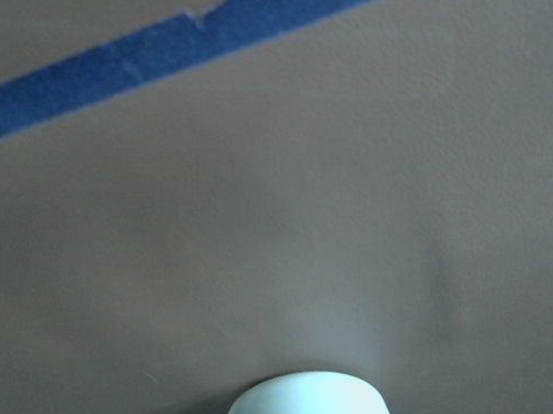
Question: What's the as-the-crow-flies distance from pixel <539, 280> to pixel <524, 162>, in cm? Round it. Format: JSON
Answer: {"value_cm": 5}

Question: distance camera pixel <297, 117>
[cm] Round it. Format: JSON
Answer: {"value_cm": 11}

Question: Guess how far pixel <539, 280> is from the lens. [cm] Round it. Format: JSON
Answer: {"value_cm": 15}

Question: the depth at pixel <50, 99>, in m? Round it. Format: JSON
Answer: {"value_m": 0.10}

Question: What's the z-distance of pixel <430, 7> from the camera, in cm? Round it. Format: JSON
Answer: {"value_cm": 9}

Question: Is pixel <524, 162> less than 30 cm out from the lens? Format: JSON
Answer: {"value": true}

